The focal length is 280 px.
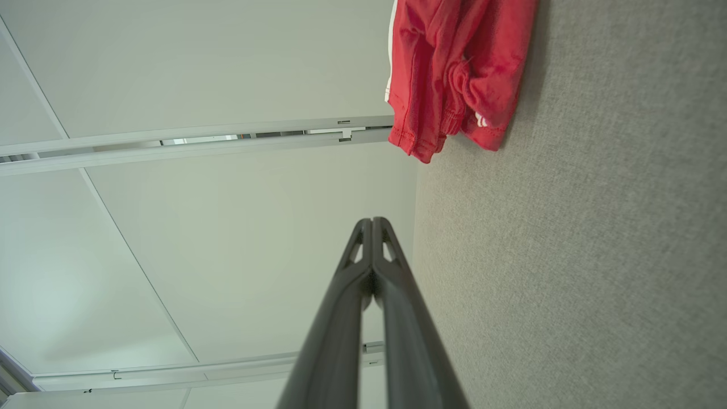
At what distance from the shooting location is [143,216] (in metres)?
0.69

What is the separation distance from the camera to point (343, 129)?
62.0cm

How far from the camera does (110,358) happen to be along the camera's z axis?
92.0 cm

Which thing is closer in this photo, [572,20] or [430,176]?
[572,20]

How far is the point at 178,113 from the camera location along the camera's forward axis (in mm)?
582

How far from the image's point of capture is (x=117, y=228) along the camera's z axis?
69.4 cm

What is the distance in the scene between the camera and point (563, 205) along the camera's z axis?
0.17 m

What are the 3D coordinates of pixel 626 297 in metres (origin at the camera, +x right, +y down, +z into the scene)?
(0.131, 0.047, 0.133)

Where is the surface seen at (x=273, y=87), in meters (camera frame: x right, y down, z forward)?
(-0.182, -0.234, 0.573)

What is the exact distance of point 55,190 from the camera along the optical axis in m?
0.64

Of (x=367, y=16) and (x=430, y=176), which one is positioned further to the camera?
(x=367, y=16)

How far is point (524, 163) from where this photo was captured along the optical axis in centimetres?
19.9

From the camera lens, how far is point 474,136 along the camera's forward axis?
0.21 metres

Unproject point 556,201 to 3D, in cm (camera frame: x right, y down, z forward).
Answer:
(12.1, 0.0, 17.2)

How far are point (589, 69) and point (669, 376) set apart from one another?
0.15 m

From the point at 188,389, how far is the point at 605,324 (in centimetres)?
125.5

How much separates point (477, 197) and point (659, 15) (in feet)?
0.57

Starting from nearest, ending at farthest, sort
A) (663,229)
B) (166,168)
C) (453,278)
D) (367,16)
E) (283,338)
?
(663,229) < (453,278) < (367,16) < (166,168) < (283,338)

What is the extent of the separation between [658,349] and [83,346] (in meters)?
1.38

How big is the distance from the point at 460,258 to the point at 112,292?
3.202 feet

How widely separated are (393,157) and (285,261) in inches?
16.02

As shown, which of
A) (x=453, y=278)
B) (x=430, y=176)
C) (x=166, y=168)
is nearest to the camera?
(x=453, y=278)

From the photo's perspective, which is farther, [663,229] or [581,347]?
[581,347]
